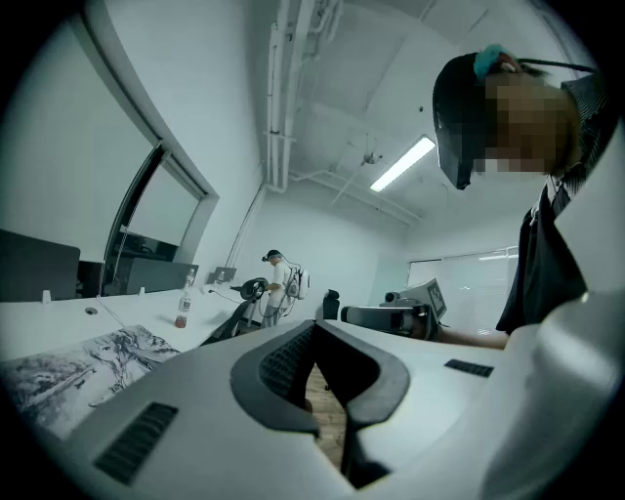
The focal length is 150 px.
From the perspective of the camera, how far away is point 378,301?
3172 mm

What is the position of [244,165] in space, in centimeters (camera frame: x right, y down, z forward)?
(-89.1, -110.3, 169.3)

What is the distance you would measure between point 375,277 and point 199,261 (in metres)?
3.30

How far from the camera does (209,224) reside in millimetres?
1405

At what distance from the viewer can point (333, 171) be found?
9.548 feet

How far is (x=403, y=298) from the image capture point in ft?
0.75

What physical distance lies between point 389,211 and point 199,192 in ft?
12.20

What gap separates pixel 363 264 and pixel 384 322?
3.21m

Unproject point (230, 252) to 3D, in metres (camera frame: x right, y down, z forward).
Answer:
(-1.410, 0.053, 2.370)

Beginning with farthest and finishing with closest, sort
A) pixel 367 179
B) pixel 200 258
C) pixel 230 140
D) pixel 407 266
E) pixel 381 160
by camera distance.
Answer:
pixel 407 266, pixel 367 179, pixel 381 160, pixel 200 258, pixel 230 140

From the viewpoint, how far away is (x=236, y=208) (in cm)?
199.9

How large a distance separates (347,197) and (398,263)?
6.817ft

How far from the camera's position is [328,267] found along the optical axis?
9.851ft

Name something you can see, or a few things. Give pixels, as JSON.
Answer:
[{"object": "water bottle", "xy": [183, 311]}, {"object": "white desk", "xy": [59, 318]}, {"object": "desk mat", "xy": [83, 366]}]

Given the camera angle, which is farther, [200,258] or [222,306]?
[200,258]

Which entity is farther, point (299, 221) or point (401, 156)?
point (299, 221)

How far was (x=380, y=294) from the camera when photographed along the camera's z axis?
3.20 m

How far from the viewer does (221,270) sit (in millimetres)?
1840
